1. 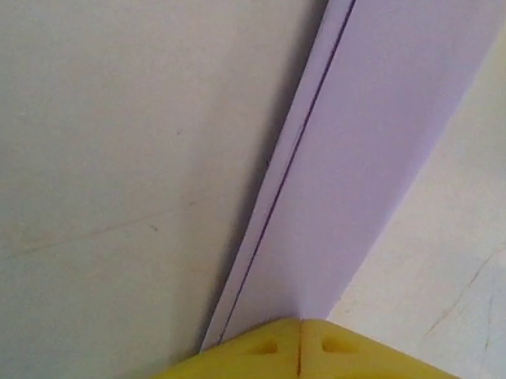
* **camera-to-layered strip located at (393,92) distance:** 9.7 cm
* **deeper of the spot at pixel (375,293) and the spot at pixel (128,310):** The spot at pixel (375,293)
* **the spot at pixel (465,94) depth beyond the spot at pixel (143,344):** 3.9 cm
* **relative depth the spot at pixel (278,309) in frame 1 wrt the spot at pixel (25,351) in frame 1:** 2.8 cm
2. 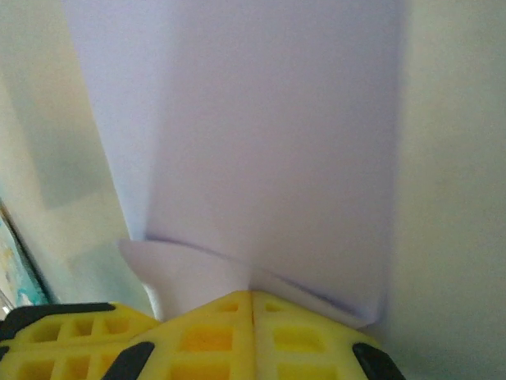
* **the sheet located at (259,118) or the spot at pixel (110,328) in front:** The sheet located at (259,118)
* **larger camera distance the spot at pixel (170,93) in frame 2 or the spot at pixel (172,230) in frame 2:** The spot at pixel (172,230) in frame 2
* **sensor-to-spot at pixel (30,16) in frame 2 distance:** 12.4 cm
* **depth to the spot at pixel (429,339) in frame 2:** 6.2 cm
